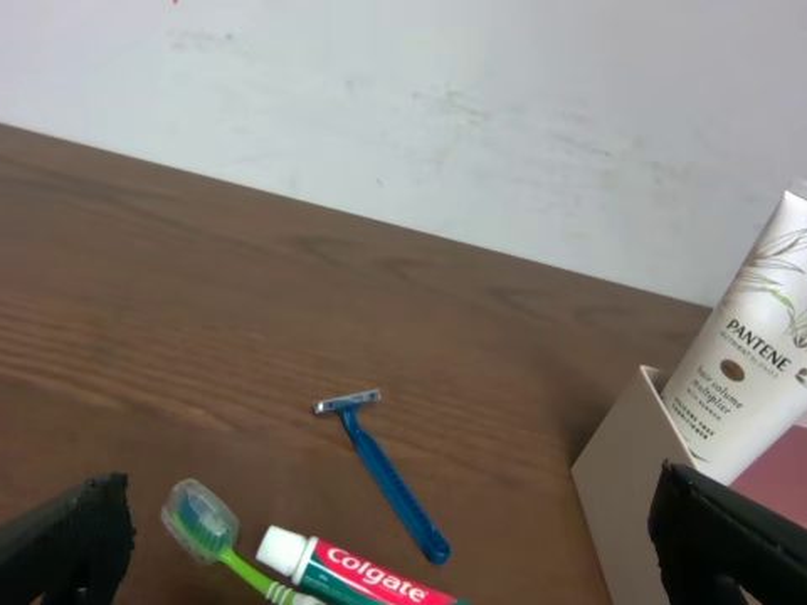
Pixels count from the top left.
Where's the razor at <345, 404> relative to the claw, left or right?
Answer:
left
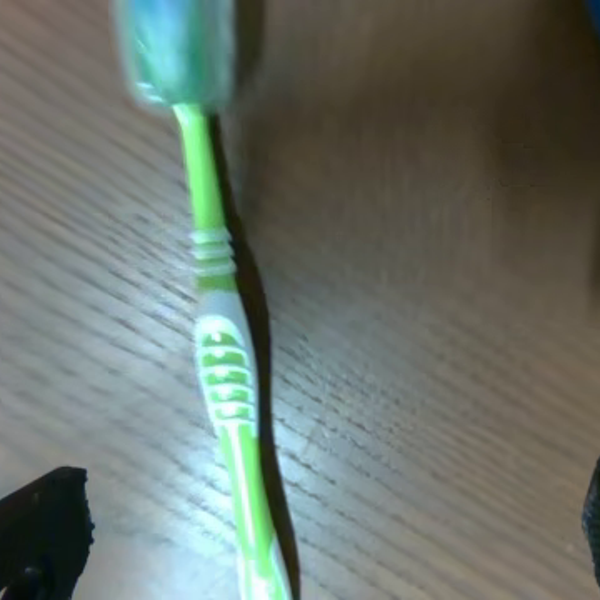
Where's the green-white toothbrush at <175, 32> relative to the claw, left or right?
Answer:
left
